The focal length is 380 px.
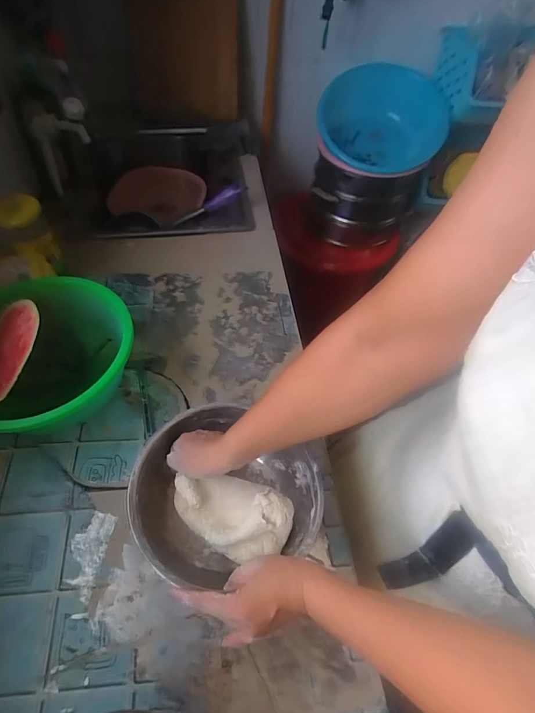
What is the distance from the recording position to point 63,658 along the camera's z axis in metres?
0.409

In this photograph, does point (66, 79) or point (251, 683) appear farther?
point (66, 79)

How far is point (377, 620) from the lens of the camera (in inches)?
12.54

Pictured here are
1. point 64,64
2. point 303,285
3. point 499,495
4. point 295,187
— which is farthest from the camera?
point 295,187

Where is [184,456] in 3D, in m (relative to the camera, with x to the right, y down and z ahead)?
(-0.105, 0.124, 0.463)

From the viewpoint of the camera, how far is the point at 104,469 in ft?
1.766

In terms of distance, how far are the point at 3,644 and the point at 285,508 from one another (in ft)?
1.217

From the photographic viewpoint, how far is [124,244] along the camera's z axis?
0.853 metres

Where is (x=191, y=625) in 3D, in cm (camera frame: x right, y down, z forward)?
(-9.3, 32.5, 44.2)

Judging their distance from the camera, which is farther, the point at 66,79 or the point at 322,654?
the point at 66,79

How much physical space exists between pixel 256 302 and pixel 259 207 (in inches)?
11.94

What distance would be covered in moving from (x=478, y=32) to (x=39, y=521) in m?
1.544

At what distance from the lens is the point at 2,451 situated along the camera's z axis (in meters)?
0.536

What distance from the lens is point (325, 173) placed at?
3.929ft

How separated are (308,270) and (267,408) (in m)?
1.046

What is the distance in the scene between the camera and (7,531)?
479 millimetres

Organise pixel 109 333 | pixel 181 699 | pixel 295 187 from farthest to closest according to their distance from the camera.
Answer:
pixel 295 187
pixel 109 333
pixel 181 699

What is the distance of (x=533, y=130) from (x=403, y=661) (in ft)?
1.145

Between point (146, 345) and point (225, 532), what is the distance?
1.206 ft

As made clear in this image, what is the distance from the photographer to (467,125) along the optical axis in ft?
4.023

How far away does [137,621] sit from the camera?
1.438ft

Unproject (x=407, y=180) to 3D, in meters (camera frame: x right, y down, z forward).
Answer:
(0.405, -0.516, 1.197)
